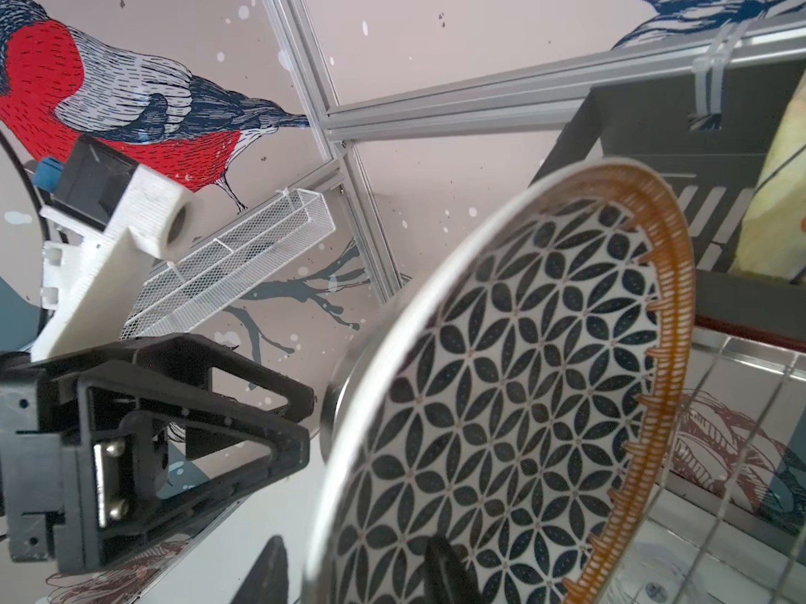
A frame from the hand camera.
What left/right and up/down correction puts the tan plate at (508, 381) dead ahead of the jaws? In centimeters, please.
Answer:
right 6.0 centimetres, up 0.6 centimetres
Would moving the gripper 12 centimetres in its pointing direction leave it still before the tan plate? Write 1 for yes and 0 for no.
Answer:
0
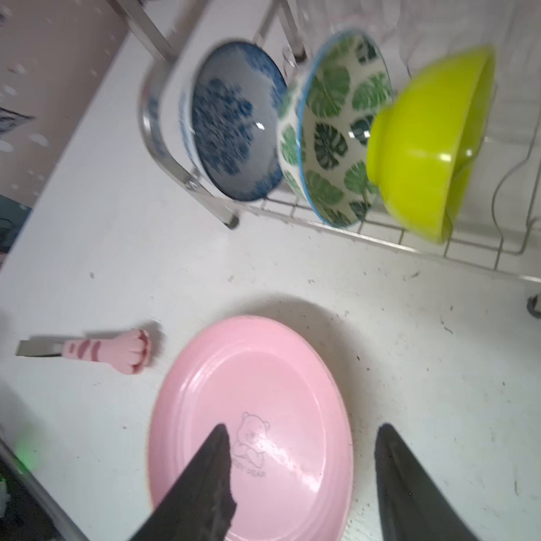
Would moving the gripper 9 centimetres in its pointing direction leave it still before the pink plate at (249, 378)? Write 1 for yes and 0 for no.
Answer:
1
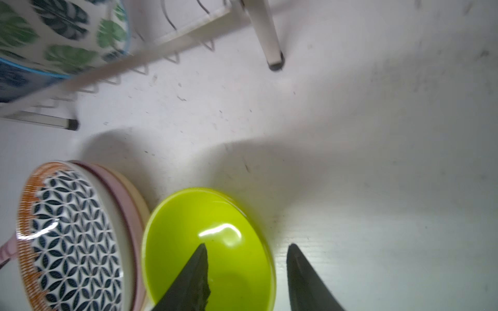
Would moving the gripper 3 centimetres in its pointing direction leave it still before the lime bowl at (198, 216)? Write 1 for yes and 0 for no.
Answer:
1
